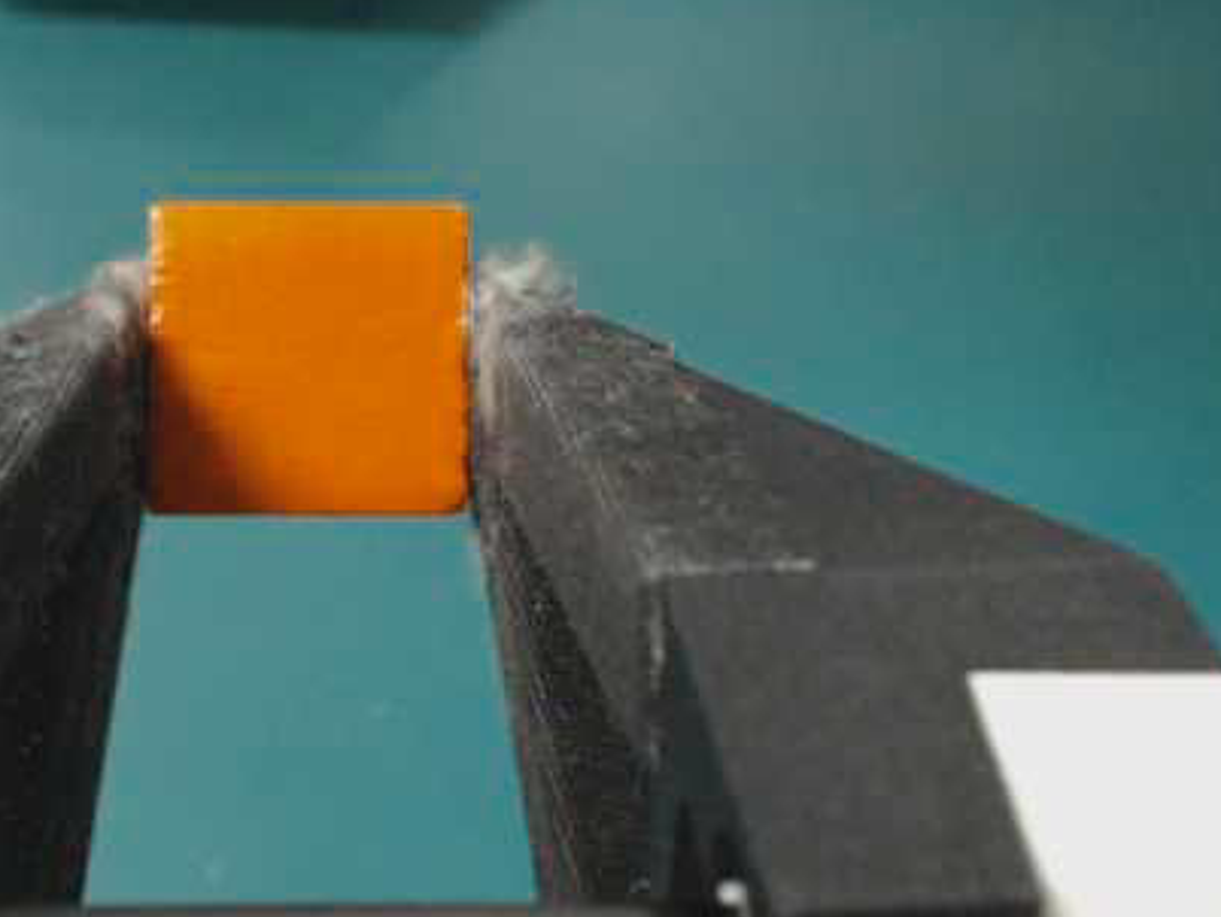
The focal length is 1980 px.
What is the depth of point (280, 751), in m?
0.296
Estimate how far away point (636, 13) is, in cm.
36.7
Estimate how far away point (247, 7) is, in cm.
36.0
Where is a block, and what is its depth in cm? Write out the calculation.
Location: (305, 353)
Edge pixels: (306, 201), (306, 514)
Span in pixels = 514 - 201 = 313 px
Actual span ~ 2.5 cm
Depth = focal length * actual span / span in pixels = 1980 * 2.5 / 313 = 15.8 cm
